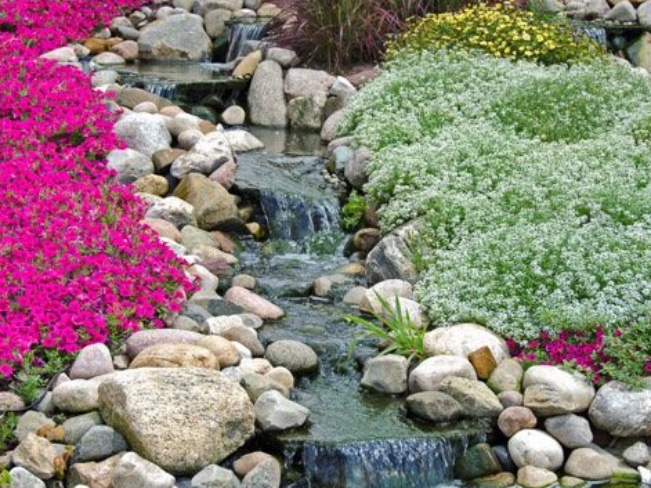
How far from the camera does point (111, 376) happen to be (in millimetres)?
6059

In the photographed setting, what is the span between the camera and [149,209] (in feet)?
29.5

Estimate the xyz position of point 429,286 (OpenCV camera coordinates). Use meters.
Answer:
(0.75, 0.31, 7.59)

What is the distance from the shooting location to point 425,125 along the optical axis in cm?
982

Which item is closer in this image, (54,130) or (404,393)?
(404,393)

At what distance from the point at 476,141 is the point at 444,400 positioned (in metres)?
3.38

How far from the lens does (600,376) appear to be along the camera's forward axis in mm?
6466

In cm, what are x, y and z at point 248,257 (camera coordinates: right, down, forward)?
(-65, 12, 892)

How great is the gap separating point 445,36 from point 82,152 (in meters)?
4.19

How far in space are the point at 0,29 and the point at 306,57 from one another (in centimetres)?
384

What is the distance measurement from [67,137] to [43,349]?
364 centimetres

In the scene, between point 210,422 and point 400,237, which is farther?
point 400,237

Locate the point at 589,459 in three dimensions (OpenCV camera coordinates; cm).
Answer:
(153, 125, 606)

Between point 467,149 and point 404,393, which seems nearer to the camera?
point 404,393

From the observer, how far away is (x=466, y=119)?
9.82 metres

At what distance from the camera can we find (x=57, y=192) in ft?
27.7

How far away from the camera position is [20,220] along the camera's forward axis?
7.97 m

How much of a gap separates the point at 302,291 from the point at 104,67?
5.62 m

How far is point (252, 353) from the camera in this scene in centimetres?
700

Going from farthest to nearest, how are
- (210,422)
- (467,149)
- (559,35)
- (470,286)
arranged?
(559,35)
(467,149)
(470,286)
(210,422)

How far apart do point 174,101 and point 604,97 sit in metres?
4.52

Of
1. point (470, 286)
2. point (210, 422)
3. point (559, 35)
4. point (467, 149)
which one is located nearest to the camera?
point (210, 422)

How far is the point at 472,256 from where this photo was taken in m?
7.59
